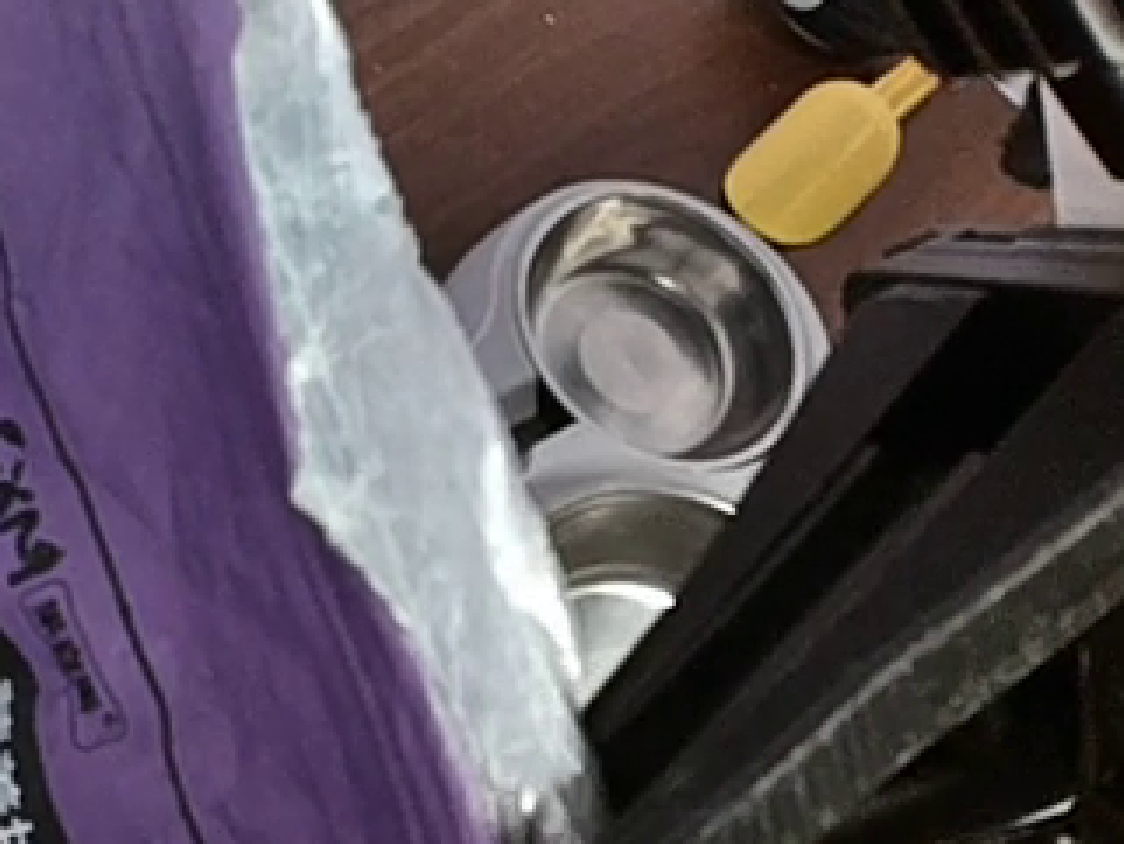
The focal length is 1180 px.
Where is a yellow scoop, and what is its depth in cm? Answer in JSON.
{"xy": [828, 152], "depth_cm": 54.6}
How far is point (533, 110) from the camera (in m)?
0.532
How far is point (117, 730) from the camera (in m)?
0.119
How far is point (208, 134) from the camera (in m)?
0.100
